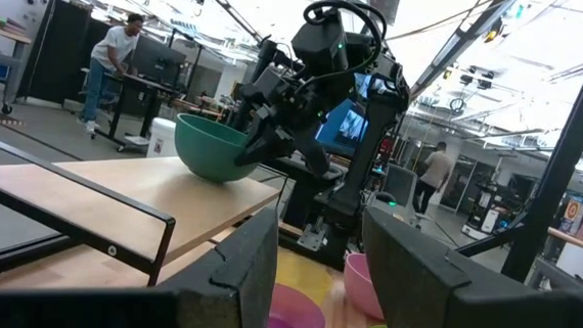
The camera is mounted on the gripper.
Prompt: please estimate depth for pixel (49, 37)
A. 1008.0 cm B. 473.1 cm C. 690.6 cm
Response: B

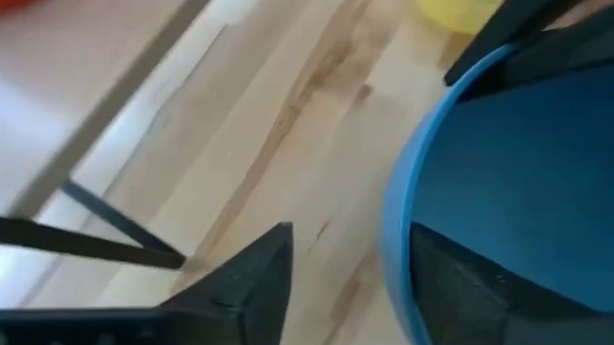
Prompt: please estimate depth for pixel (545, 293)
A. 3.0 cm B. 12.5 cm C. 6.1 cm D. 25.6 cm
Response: C

